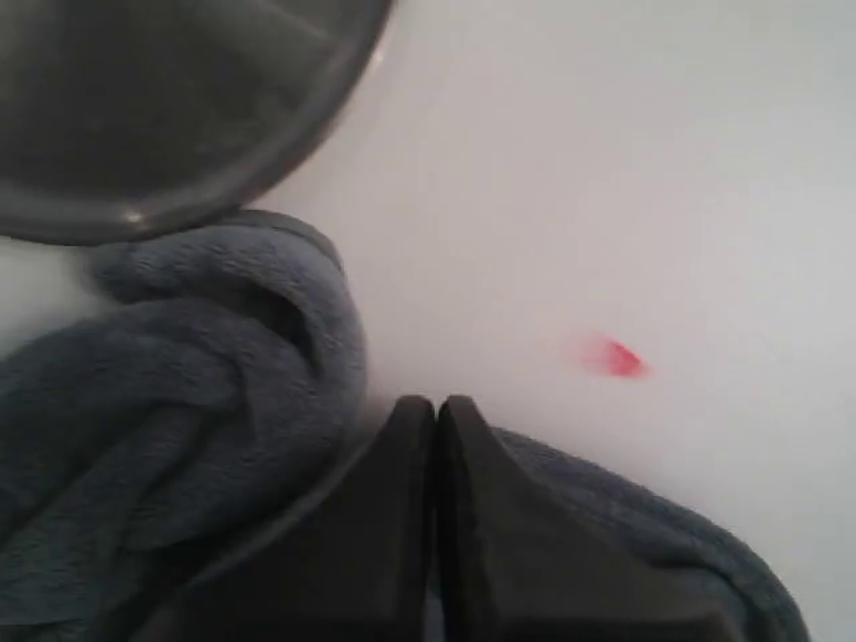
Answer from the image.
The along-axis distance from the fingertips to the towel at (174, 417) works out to 8.9 cm.
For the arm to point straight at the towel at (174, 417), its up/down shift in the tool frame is 4.0 cm down.
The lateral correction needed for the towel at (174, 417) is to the left.
